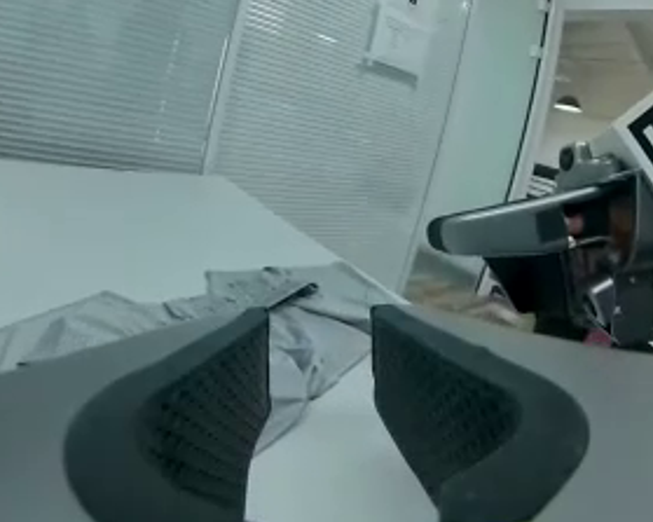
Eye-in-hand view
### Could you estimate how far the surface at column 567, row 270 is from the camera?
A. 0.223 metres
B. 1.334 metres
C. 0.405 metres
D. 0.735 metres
A

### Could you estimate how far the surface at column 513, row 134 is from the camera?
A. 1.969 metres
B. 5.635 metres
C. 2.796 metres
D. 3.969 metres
A

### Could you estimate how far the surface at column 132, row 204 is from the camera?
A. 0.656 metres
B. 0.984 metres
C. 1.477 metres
A

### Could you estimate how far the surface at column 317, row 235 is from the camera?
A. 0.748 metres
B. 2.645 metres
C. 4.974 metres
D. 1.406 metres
D

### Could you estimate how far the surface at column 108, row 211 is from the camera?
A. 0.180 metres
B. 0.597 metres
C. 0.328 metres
B

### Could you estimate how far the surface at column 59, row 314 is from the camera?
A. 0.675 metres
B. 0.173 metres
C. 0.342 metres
C

